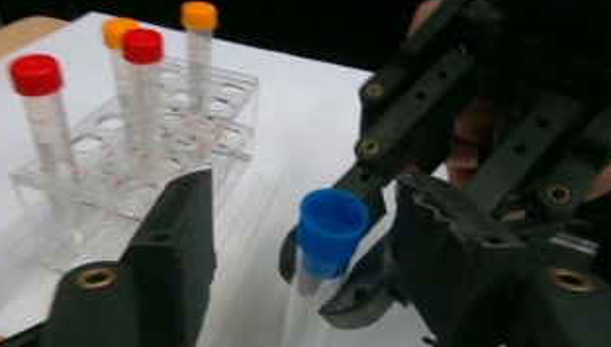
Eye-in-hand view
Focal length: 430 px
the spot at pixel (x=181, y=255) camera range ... 75 millimeters
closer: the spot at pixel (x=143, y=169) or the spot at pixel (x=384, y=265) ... the spot at pixel (x=384, y=265)
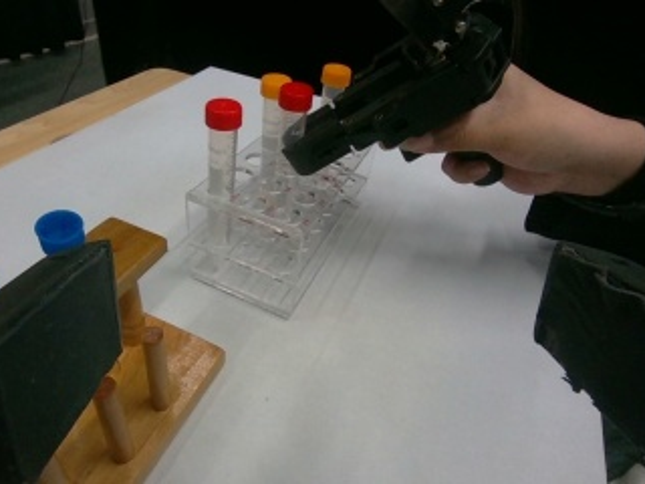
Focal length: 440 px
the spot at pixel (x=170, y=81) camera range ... 615 millimeters
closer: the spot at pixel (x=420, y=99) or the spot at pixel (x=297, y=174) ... the spot at pixel (x=420, y=99)
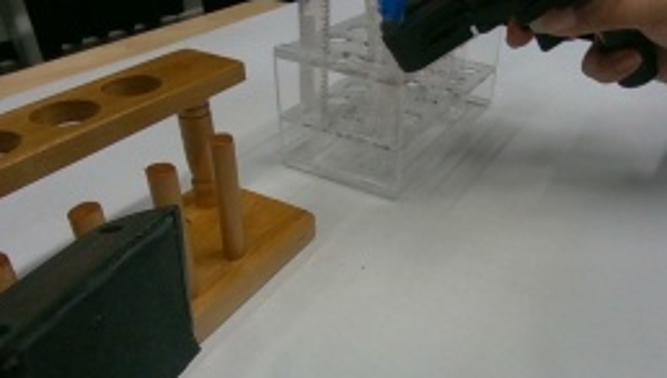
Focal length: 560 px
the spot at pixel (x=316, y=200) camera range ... 316 millimeters
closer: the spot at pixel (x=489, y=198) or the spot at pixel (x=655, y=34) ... the spot at pixel (x=655, y=34)
